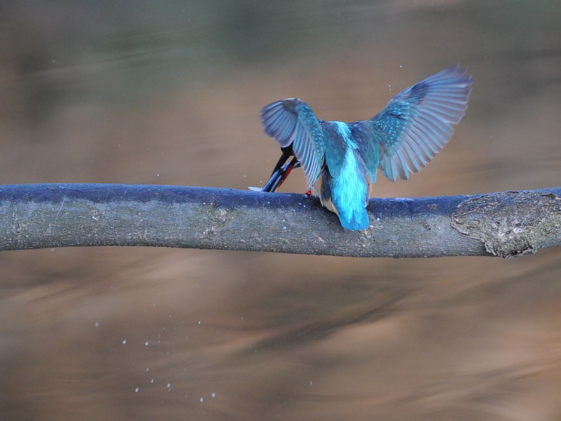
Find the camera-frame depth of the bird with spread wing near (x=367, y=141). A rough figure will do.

Around 51 cm

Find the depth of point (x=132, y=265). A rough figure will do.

Around 69 cm

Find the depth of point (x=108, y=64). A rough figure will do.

Around 71 cm

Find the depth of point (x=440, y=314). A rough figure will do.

Around 69 cm

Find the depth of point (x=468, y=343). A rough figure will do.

Around 68 cm

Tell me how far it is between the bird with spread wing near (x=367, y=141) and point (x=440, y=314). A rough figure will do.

Around 23 cm

